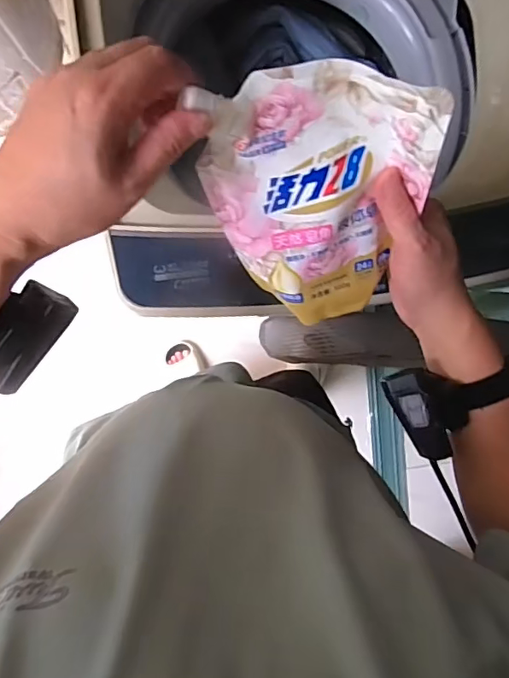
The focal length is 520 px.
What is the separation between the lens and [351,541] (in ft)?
0.85

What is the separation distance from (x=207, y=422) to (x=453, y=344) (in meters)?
0.19

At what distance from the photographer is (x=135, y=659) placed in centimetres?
19.2

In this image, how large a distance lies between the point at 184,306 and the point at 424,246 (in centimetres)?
27.8

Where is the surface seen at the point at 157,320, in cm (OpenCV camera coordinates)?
(-25.3, -4.8, 134.8)

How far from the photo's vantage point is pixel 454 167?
62.9cm

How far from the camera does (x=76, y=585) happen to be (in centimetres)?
22.7

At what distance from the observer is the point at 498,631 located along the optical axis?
228 millimetres

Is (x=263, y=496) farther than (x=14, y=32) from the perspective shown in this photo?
No

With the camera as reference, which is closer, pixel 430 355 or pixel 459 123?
pixel 430 355

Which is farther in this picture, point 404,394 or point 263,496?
point 404,394

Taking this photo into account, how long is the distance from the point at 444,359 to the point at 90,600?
0.30m

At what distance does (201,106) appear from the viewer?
288 millimetres

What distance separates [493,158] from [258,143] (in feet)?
1.31

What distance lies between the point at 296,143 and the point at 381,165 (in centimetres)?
6.4

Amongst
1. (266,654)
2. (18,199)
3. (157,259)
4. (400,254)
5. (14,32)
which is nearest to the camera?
(266,654)

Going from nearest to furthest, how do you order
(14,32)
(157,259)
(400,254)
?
(400,254) < (157,259) < (14,32)

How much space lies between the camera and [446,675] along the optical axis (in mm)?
194

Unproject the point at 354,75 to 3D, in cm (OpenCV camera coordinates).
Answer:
(5.6, -14.6, 28.6)

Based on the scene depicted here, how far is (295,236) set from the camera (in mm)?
371

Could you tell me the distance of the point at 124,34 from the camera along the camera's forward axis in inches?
22.01

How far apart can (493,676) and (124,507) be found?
0.607 ft

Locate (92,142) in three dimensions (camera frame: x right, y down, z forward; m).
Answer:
(-0.081, -0.098, 0.257)
